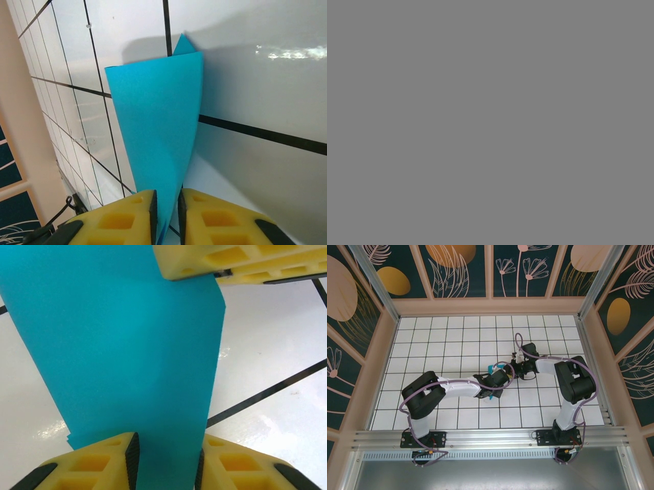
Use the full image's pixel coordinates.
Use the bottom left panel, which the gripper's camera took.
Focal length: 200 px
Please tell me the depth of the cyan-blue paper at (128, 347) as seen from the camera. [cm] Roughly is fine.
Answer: 10 cm
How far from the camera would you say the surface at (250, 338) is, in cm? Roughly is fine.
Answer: 11 cm
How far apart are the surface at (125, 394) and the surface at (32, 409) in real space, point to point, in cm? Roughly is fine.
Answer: 5 cm
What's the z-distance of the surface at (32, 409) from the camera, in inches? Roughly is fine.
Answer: 4 in
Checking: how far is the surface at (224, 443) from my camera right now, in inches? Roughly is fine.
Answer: 3 in
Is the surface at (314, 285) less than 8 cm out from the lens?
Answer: No
